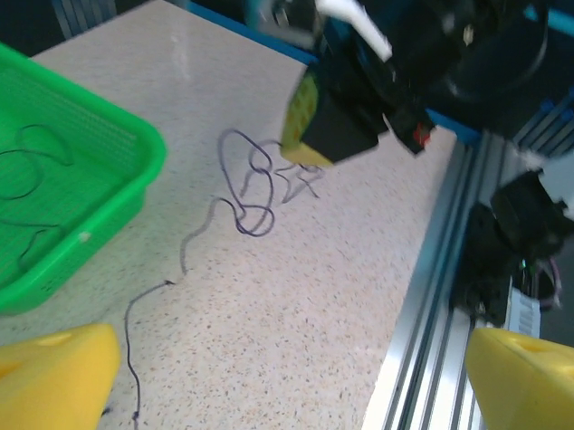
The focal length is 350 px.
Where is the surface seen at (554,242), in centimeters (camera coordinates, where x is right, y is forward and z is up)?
(29.1, 38.0, -3.0)

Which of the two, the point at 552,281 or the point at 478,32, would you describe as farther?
the point at 552,281

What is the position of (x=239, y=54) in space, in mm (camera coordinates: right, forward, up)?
(-94, 696, 318)

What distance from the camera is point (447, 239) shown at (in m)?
0.52

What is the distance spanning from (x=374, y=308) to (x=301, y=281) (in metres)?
0.10

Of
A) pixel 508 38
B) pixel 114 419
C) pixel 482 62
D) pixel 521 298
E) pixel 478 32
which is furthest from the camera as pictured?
pixel 482 62

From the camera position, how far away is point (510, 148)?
2.196 feet

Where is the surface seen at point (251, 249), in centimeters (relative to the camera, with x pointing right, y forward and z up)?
(-4.5, 44.9, -4.4)

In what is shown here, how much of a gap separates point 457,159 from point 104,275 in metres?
0.59

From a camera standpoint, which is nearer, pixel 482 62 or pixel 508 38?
pixel 508 38

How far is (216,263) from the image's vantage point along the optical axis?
16.90 inches

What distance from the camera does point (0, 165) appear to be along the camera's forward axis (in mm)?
451

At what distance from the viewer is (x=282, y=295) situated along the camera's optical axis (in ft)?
1.38

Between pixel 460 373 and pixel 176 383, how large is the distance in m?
0.31

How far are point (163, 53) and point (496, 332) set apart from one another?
2.359 ft

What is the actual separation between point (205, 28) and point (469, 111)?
1.839 feet

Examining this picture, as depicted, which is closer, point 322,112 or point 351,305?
point 322,112

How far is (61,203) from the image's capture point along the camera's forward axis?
43.4 cm

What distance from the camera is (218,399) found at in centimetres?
34.5

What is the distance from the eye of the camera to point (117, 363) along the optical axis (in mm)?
95

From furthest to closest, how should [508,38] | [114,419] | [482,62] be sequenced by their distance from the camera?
[482,62] > [508,38] > [114,419]

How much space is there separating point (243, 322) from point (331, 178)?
0.26 m

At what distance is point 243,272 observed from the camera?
16.88 inches
